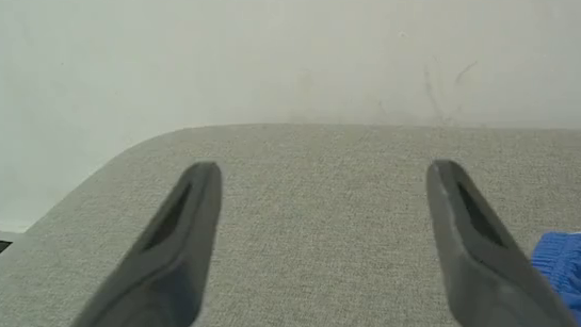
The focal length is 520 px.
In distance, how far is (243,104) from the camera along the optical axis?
64.5cm

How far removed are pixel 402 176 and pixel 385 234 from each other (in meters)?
0.068

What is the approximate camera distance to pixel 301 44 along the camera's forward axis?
0.566m

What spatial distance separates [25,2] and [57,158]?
0.252 meters

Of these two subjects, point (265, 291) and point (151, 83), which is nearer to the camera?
point (265, 291)

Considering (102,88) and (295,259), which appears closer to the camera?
(295,259)

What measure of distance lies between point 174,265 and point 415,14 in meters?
0.470

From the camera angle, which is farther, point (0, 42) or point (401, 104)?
point (0, 42)

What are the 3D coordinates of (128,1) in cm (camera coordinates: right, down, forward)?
(-18.7, -18.6, 60.0)

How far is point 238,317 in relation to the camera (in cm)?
28.8

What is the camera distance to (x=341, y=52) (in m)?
0.556

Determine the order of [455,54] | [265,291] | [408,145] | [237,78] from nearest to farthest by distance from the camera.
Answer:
[265,291] → [408,145] → [455,54] → [237,78]

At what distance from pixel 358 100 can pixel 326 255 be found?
0.308 m

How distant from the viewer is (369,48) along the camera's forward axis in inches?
21.32

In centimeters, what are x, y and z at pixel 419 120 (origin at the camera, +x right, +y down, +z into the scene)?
(14.3, -4.7, 57.4)

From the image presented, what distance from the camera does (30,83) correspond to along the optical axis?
2.391 feet

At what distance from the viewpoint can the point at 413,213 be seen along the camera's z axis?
0.326m

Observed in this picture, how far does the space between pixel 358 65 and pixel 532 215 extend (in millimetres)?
302

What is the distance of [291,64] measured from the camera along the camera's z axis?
0.586m

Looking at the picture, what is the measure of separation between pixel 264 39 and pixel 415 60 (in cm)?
16.8

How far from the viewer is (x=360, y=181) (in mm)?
371

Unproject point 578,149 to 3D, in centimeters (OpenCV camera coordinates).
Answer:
(20.4, -0.8, 35.4)

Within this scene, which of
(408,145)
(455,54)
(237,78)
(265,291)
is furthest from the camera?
(237,78)
